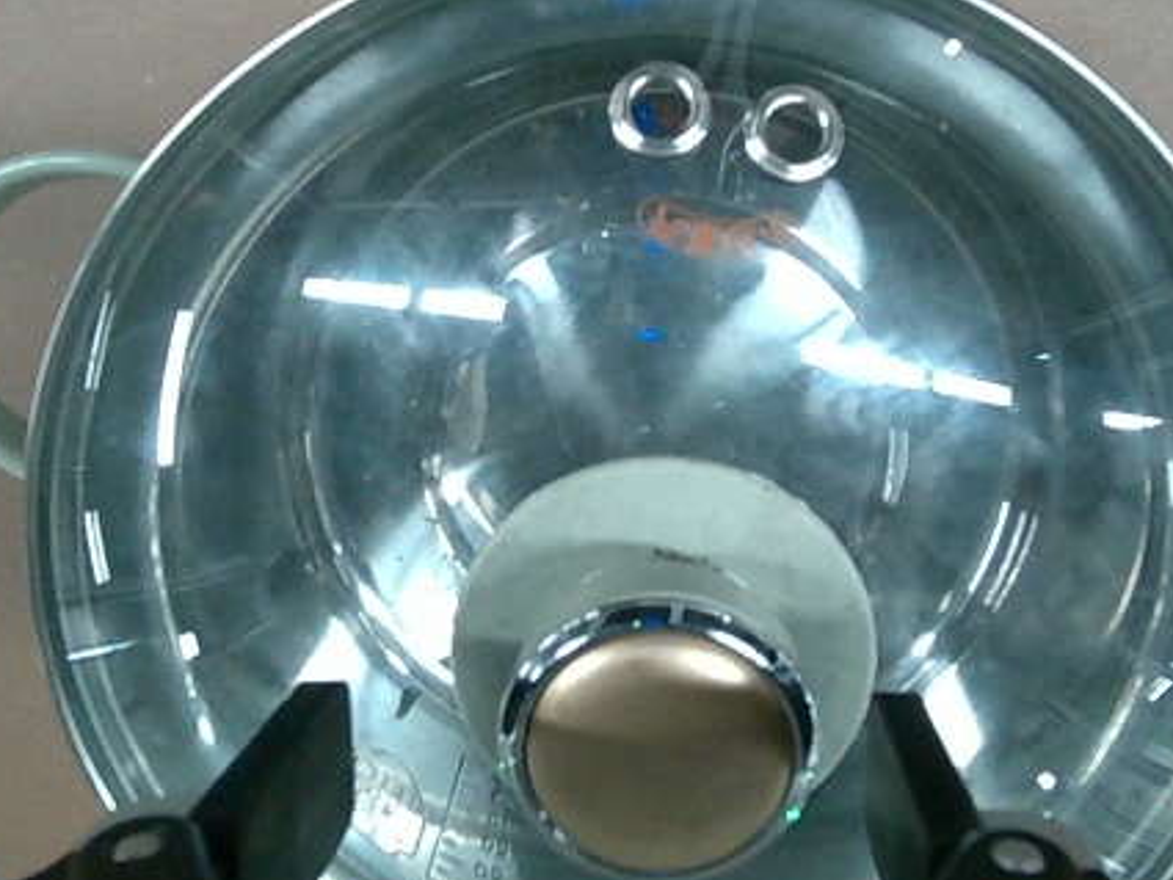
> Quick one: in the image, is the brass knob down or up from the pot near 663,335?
down
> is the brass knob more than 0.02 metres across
yes
